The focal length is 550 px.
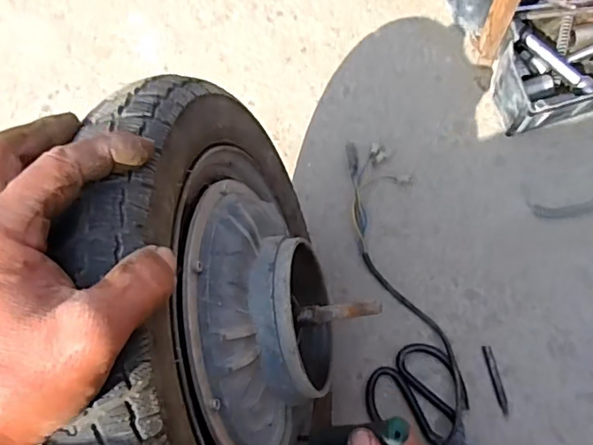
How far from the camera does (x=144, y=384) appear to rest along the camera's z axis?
244mm

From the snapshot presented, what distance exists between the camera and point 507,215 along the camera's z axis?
591mm

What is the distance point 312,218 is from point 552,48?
329mm

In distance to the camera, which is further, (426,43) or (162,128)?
(426,43)

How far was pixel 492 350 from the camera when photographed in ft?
1.820

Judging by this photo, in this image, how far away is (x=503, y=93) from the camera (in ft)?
1.919

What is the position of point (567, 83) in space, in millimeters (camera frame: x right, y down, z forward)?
(299, -152, 591)

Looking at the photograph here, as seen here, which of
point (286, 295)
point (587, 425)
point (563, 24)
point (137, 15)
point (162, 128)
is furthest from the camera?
point (137, 15)

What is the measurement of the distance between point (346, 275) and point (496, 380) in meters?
0.191

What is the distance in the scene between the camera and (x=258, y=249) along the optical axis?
37.2 centimetres

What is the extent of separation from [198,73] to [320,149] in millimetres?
171

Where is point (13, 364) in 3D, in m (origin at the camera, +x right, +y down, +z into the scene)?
(-0.102, 0.052, 0.203)

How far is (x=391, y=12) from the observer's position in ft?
2.175

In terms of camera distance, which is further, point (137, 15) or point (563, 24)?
point (137, 15)

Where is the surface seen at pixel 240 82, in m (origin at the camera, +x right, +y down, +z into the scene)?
(-0.064, -0.162, 0.655)

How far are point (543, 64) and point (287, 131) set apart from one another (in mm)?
297

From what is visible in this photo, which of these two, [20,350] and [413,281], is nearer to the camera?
[20,350]

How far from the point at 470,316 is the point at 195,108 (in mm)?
374

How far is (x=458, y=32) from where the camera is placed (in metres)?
0.647

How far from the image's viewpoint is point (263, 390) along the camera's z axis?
13.53 inches

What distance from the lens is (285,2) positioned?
675 mm

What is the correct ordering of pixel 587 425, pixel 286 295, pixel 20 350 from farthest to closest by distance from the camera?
pixel 587 425, pixel 286 295, pixel 20 350

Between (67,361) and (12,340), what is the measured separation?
0.066 ft
